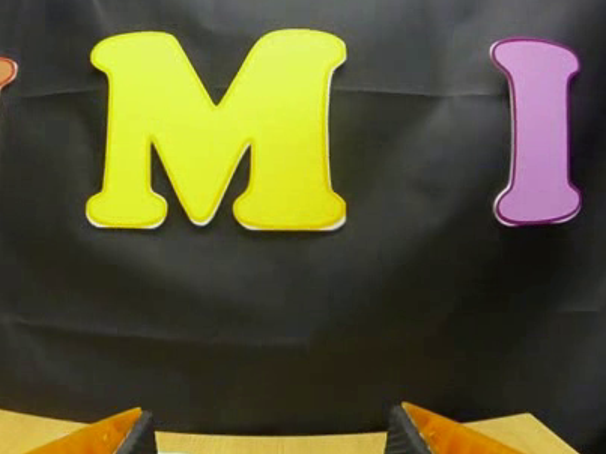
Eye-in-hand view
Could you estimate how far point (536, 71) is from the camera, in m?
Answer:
0.576 meters
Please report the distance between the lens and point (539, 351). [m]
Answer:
0.606 meters
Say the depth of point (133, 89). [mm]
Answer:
537 millimeters
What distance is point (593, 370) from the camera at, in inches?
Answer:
24.0 inches
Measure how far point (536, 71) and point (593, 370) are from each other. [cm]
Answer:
51.4 centimeters
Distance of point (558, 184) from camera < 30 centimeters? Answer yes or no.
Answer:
No
